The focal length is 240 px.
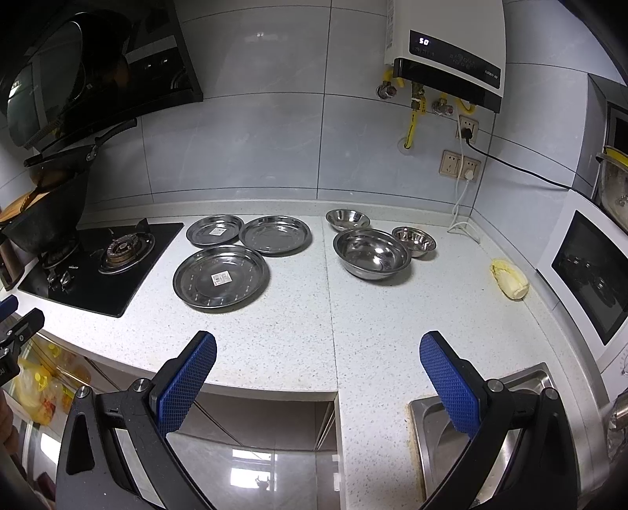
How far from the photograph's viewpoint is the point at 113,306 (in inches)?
15.09

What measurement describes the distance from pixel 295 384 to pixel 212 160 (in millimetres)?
657

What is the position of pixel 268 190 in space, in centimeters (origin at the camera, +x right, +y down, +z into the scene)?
(-15.1, -23.1, 71.6)

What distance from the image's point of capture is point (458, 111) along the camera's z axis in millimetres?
537

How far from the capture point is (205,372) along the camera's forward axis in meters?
0.09

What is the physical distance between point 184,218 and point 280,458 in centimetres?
102.8

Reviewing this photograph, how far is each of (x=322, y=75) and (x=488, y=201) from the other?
0.67 m

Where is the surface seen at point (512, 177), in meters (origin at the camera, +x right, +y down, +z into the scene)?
(0.611, -0.270, 0.525)

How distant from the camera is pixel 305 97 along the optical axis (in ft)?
1.79

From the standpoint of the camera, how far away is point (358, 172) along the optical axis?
691mm

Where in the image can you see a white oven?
(585, 275)

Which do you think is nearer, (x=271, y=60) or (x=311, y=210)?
(x=271, y=60)

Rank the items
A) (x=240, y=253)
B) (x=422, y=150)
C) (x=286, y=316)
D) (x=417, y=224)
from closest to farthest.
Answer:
(x=286, y=316)
(x=240, y=253)
(x=422, y=150)
(x=417, y=224)

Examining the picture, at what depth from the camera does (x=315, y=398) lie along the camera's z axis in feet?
1.07

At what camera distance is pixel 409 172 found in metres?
0.69

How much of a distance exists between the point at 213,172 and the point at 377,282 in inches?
22.90

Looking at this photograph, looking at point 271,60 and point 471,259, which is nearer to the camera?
point 271,60

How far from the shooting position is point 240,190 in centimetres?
71.0

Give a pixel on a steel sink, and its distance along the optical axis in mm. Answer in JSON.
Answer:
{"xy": [444, 428], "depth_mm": 251}
